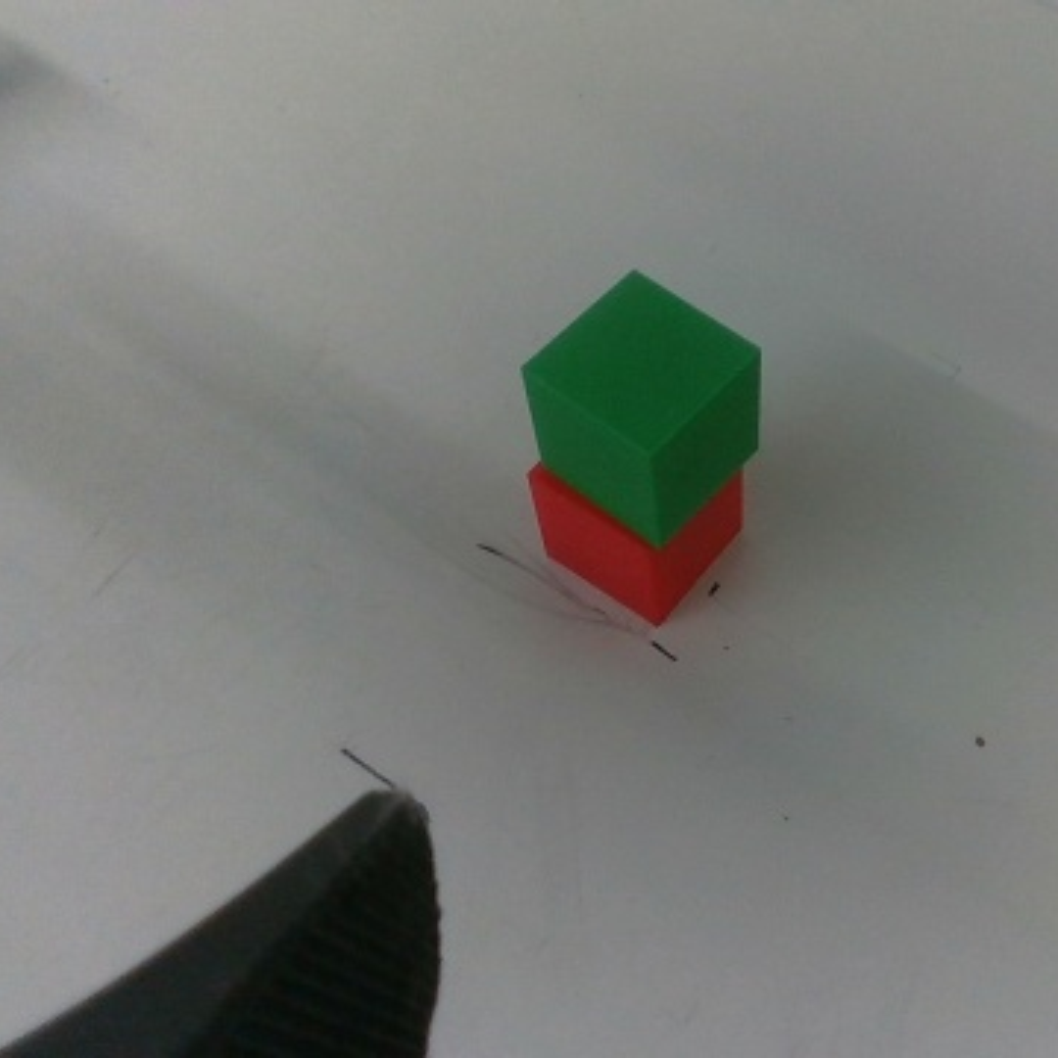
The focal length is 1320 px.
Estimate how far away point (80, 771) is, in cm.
42.3
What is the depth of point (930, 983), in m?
0.38
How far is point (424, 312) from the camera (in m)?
0.53
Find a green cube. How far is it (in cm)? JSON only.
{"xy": [642, 383], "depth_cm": 37.3}
